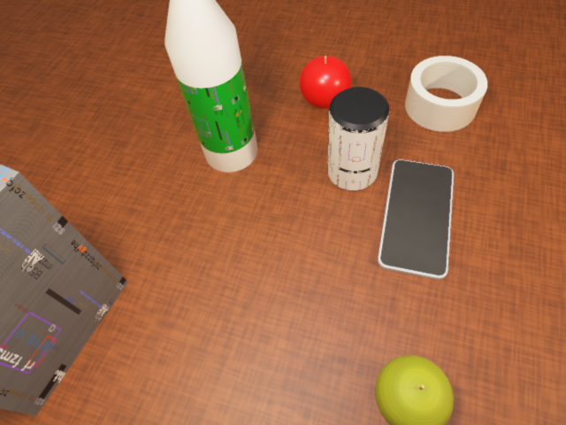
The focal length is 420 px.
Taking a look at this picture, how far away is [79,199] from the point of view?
57.6 cm

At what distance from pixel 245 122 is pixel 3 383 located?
36.6 centimetres

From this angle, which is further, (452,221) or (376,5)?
(376,5)

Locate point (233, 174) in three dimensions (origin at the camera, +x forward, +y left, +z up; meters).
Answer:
(0.579, 0.068, 0.052)

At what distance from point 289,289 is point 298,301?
1.8cm

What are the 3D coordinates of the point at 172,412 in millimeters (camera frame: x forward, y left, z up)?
(426, 111, -202)

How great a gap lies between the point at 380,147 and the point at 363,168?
3.2 cm

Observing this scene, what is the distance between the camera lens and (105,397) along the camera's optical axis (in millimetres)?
438

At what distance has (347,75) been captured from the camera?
58.9 cm

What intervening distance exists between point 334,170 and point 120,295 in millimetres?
299

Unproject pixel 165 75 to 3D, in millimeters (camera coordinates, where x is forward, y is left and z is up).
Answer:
(699, 195, 227)

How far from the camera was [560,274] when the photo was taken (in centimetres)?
47.2

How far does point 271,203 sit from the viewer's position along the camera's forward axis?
55.0cm

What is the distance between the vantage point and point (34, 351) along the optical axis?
15.74 inches

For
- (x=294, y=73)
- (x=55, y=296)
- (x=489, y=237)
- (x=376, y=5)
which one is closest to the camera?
(x=55, y=296)

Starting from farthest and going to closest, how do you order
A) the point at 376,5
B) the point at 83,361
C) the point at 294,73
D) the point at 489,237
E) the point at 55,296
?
the point at 376,5
the point at 294,73
the point at 489,237
the point at 83,361
the point at 55,296

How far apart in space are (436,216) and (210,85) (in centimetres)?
30.6

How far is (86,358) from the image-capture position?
46.1 centimetres

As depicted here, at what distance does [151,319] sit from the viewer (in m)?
0.48

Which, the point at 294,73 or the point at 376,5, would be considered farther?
the point at 376,5

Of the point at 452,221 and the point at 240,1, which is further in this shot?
the point at 240,1

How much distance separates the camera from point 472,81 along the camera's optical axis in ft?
1.93

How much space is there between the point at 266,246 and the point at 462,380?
0.26 metres
